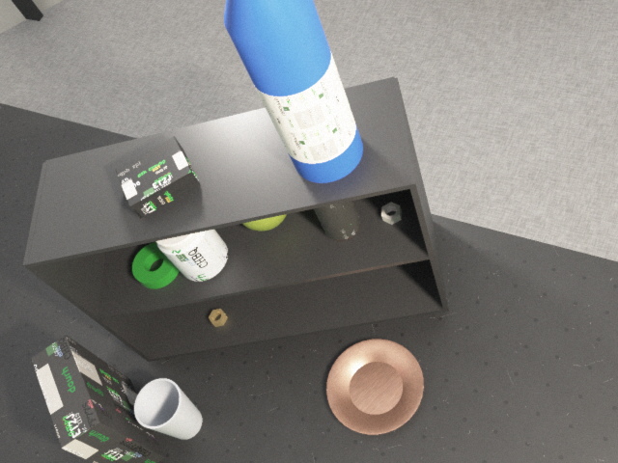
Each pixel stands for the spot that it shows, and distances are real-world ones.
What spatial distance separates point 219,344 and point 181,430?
0.530ft

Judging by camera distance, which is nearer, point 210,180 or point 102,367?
point 210,180

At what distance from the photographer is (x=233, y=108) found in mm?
2757

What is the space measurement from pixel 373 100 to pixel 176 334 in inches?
21.85

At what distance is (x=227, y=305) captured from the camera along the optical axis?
3.898 ft

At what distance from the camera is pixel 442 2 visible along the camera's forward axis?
2738mm

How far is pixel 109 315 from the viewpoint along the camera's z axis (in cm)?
103.1

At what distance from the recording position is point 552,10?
2558 millimetres

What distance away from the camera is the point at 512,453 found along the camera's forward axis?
37.26 inches

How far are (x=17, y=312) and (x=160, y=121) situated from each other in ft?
5.36

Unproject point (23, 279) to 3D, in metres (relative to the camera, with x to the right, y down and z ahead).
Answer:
(-0.560, 0.094, 1.359)

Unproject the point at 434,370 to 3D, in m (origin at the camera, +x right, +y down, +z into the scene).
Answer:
(0.187, 0.209, 1.036)

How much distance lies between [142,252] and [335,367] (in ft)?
1.13

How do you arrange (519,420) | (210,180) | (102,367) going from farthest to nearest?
1. (102,367)
2. (519,420)
3. (210,180)

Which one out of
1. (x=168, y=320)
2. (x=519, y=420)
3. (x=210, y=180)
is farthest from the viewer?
(x=168, y=320)

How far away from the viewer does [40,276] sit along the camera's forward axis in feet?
3.03

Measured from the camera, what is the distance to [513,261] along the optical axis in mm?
1092

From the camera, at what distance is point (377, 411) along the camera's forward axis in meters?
1.02

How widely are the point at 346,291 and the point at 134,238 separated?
0.40 meters

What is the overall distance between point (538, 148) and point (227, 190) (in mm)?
1655

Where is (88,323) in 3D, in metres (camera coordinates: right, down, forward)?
(-0.401, 0.168, 1.260)

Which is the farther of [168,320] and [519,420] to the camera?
[168,320]

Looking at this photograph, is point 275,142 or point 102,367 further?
point 102,367
